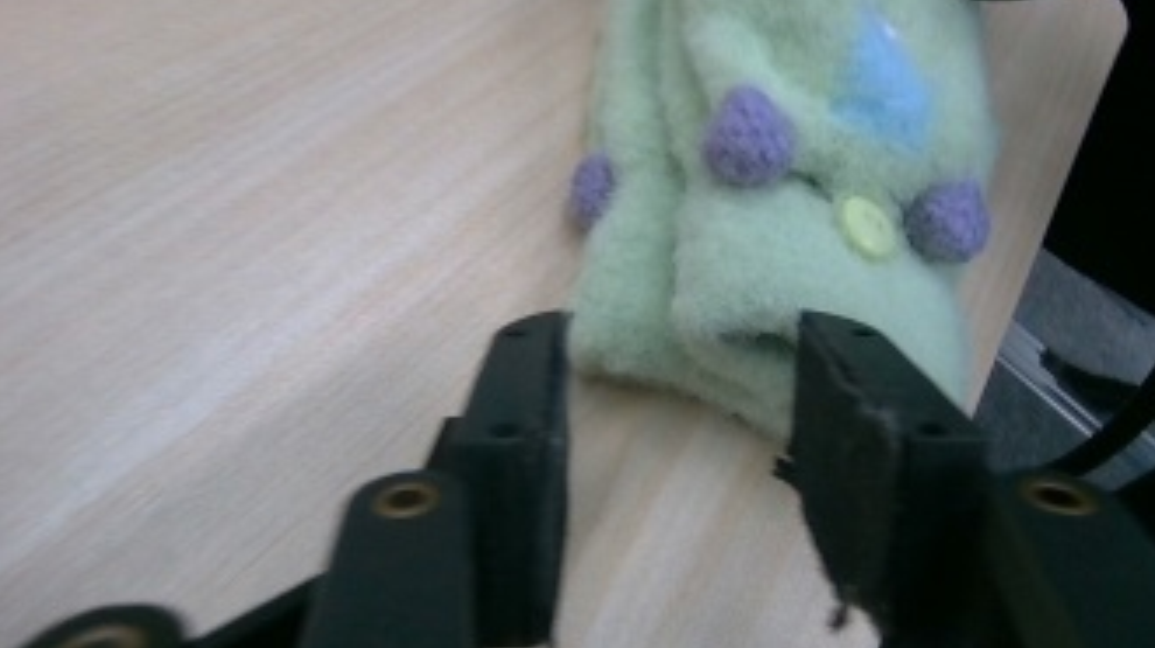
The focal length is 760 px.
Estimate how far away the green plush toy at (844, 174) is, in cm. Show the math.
Physical span ≈ 7.4 cm
Edge pixels: (594, 136), (982, 195)
Apparent span = √((982 − 594)² + (195 − 136)²) = 392 px
Distance = focal length × physical span ÷ apparent span = 760 × 7.4 ÷ 392 = 14.3 cm
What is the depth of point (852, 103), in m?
0.138
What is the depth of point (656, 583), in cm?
12.6
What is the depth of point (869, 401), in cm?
7.9
